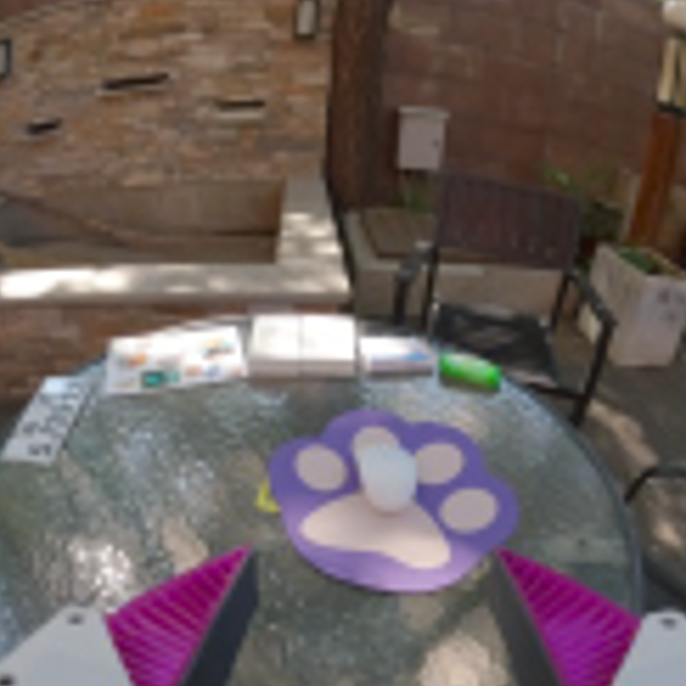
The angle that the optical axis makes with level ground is 32°.
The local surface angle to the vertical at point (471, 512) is 89°.
